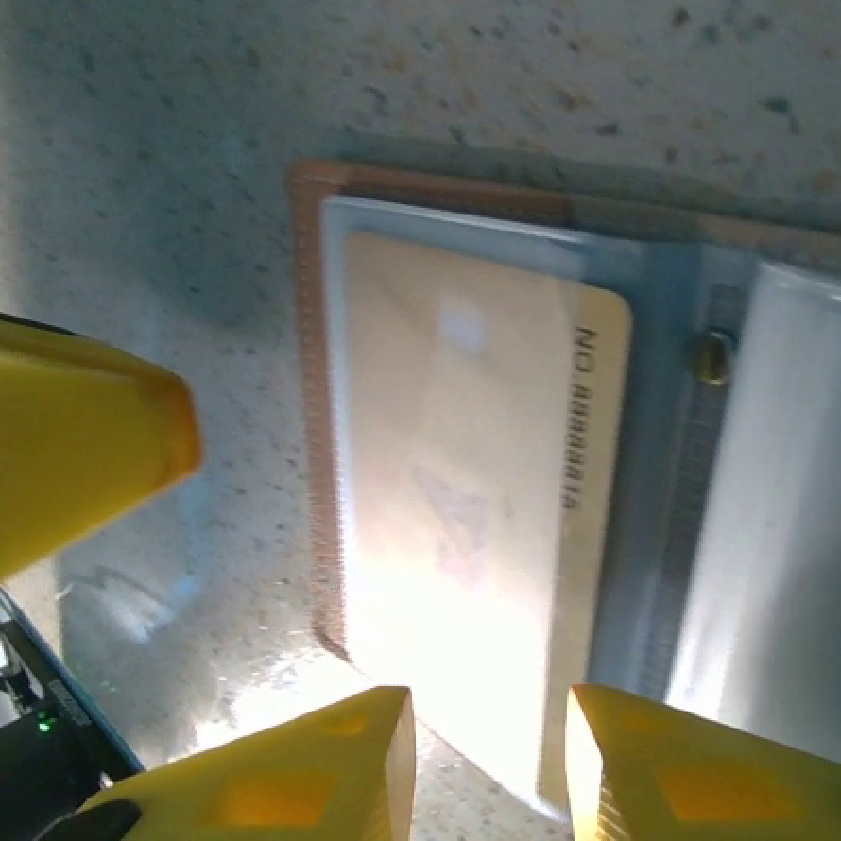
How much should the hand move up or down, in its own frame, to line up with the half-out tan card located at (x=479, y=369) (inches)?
I'd say 1.4in up.

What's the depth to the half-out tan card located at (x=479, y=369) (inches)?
Depth: 4.2in.

